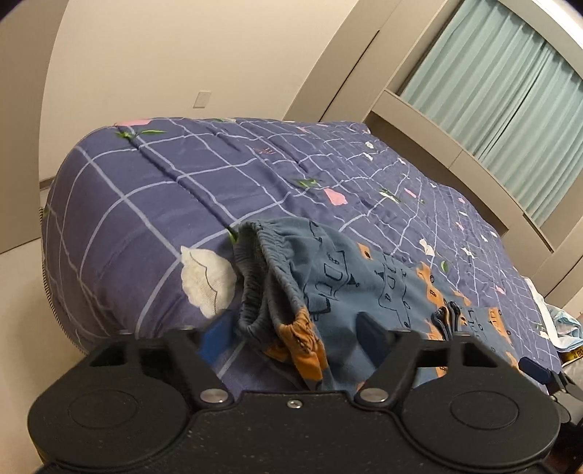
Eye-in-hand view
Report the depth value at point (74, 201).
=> 16.8 cm.
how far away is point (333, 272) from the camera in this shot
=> 19.9 cm.
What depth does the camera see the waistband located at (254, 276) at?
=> 16.8 cm.
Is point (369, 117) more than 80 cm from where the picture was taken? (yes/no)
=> Yes.
